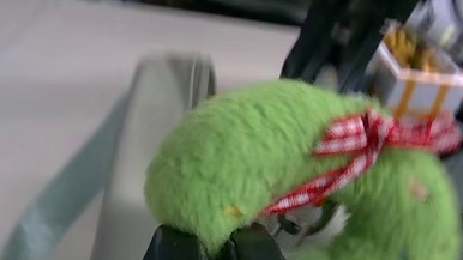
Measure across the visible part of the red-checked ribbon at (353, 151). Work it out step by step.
Actual size ≈ 1.2 cm
Endpoints: (341, 119), (362, 172)
Size in pixels = sqrt((362 - 341)^2 + (172 - 119)^2) = 57 px
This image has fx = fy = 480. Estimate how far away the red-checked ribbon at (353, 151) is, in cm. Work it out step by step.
Depth = focal length * actual size / size in pixels = 480 * 1.2 / 57 = 10.1 cm
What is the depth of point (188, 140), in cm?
8.9
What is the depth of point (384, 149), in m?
0.100
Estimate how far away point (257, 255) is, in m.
0.077
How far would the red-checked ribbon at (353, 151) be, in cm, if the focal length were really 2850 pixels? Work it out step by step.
Depth = focal length * actual size / size in pixels = 2850 * 1.2 / 57 = 60.0 cm
